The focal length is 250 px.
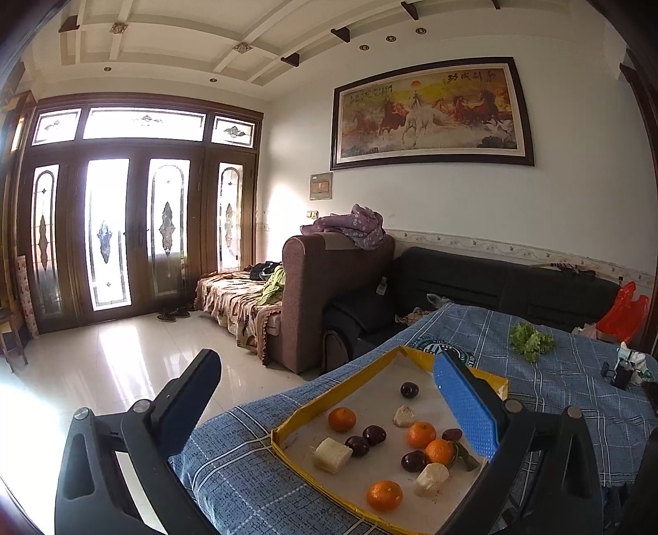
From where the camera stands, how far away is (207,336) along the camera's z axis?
2.073m

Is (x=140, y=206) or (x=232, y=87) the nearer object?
(x=140, y=206)

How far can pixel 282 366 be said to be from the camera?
173.7cm

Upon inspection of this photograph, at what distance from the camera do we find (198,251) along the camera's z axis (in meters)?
2.801

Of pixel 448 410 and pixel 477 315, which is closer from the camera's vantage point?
pixel 448 410

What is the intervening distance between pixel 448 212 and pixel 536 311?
0.988 m

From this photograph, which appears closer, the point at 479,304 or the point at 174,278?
the point at 479,304

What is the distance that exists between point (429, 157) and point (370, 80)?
1.104m

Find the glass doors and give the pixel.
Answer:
(107, 235)

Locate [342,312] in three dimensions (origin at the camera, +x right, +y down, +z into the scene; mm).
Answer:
(88, 210, 1480)

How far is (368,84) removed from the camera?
6.495ft

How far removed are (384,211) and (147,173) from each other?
8.409ft

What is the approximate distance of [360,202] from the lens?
2286 millimetres

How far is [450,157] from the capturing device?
1630mm

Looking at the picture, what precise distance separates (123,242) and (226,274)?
1292mm

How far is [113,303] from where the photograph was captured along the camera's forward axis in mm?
2050

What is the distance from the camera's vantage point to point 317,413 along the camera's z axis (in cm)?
30.0

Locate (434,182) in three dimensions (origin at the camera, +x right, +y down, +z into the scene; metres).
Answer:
(0.842, -0.750, 1.782)
